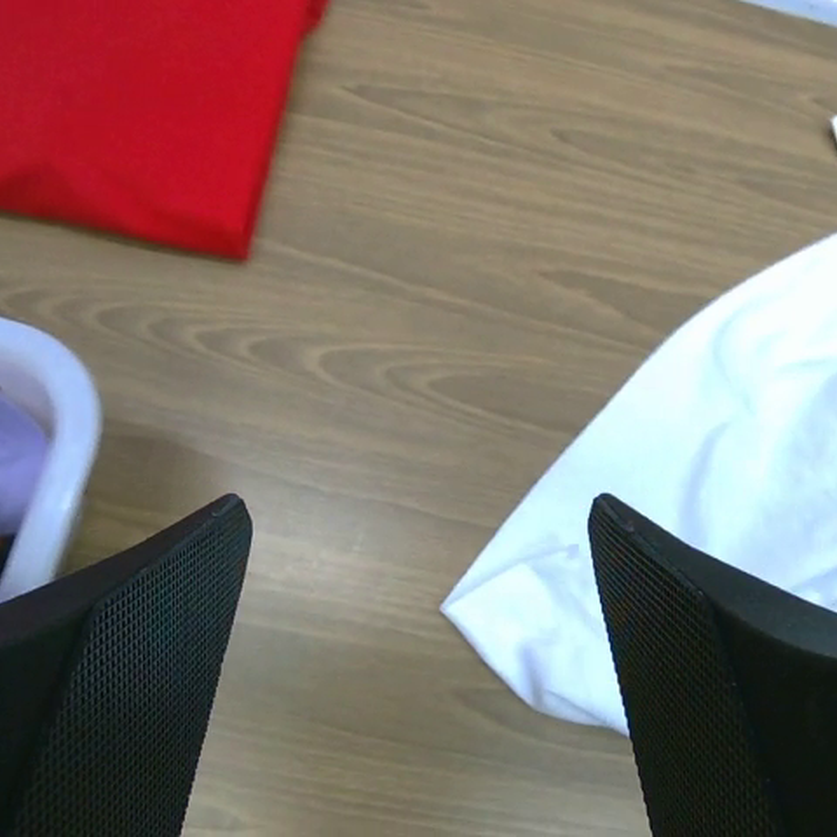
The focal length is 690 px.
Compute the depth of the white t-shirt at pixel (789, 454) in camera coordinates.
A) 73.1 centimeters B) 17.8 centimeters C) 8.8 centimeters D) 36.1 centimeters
D) 36.1 centimeters
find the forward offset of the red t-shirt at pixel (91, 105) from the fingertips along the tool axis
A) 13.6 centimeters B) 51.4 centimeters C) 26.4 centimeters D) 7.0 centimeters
C) 26.4 centimeters
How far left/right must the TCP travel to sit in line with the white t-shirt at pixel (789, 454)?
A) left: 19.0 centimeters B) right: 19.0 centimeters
B) right: 19.0 centimeters
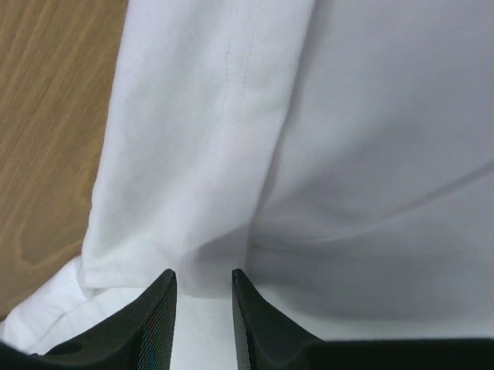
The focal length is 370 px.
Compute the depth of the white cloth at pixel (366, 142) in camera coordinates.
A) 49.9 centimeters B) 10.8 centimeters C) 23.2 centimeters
B) 10.8 centimeters
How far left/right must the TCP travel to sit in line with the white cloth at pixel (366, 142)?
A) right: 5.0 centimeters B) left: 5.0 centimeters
A) right: 5.0 centimeters
